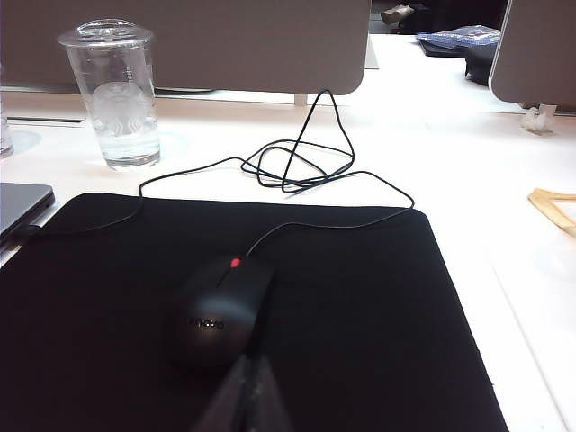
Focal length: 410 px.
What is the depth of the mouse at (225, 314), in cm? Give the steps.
Real span ~ 5.7 cm
Endpoints: (175, 297), (255, 324)
Span in the image = sqrt((255 - 175)**2 + (324 - 297)**2) = 84 px
Distance = focal length * real span / span in the image = 410 * 5.7 / 84 = 27.8 cm
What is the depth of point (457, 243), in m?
0.372
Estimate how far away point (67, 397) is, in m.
0.237
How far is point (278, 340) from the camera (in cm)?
27.2
